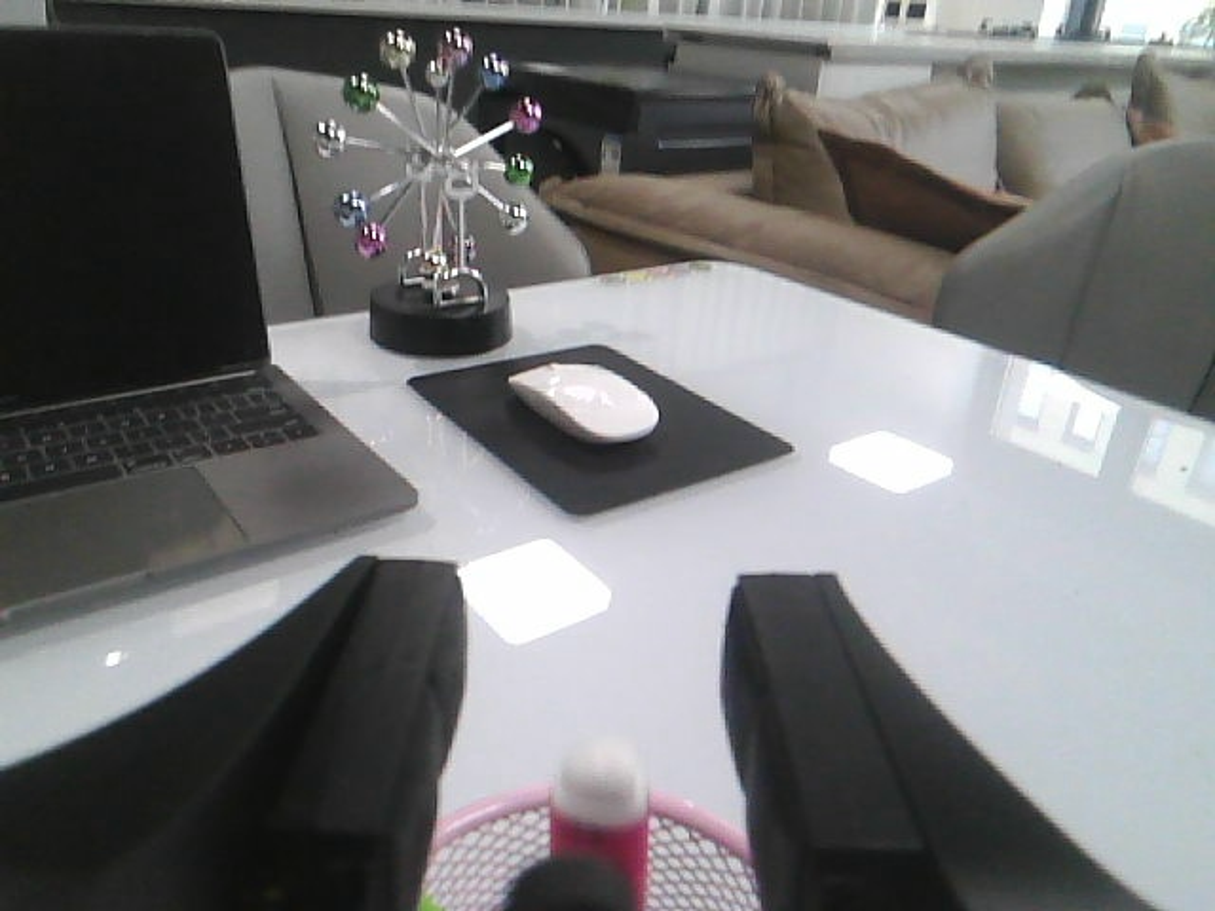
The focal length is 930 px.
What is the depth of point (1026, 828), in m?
0.072
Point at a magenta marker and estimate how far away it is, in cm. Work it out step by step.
Position in the image: (600, 796)
Edge pixels: (551, 824), (648, 824)
Size in pixels = 648 - 551 = 97 px
Actual size: about 1.9 cm
Distance from the camera = focal length * actual size / size in pixels = 930 * 1.9 / 97 = 18.2 cm
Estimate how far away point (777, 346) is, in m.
0.744
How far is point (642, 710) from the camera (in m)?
0.353
